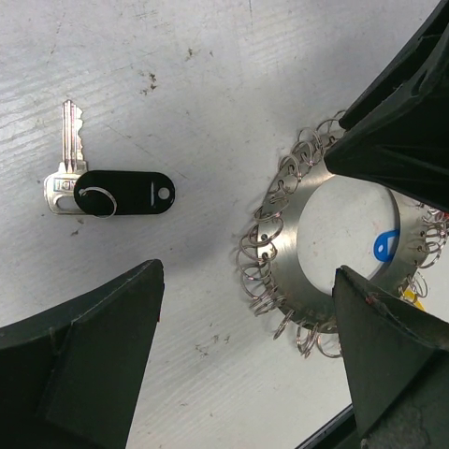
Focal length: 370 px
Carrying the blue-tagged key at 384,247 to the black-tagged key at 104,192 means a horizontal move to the left in the frame.
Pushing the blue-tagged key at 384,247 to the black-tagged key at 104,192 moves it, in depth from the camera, closer
